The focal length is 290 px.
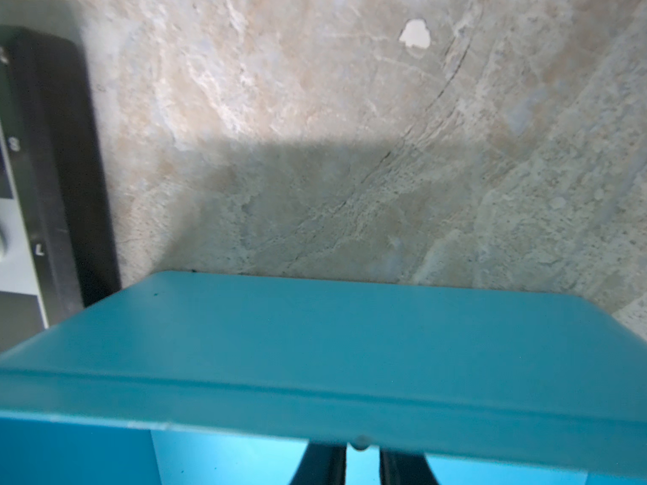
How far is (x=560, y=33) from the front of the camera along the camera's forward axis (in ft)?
0.23

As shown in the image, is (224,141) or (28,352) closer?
(28,352)

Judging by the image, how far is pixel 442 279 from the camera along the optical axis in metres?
0.10

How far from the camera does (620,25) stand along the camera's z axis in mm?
67

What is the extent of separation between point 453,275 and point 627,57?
0.08 metres

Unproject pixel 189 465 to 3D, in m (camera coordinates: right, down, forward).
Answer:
(-0.059, 0.093, 0.139)

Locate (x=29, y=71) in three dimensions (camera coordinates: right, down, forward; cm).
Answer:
(-8.3, -4.6, 9.3)

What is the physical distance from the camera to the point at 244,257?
111 millimetres

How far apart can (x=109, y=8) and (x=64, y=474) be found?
13.9 cm

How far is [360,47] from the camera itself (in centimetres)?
8.4

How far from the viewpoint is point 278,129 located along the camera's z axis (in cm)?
9.6

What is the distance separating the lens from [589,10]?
68mm

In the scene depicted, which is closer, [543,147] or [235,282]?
[543,147]

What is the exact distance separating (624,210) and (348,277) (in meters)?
0.09

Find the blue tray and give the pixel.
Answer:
(339, 346)

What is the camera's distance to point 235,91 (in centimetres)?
9.6
